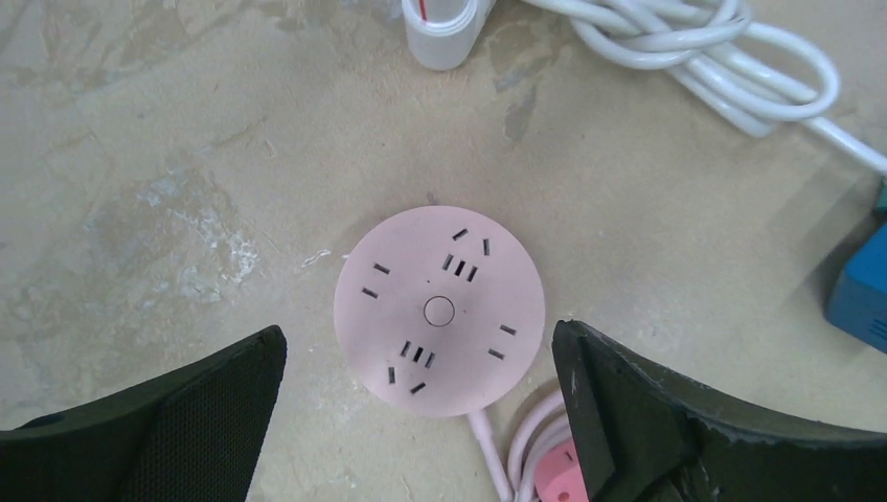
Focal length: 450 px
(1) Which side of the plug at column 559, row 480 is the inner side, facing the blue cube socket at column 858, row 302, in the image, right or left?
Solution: right
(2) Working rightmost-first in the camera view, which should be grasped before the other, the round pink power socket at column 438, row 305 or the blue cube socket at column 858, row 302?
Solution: the blue cube socket
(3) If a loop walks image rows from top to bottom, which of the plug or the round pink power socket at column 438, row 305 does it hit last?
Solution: the plug
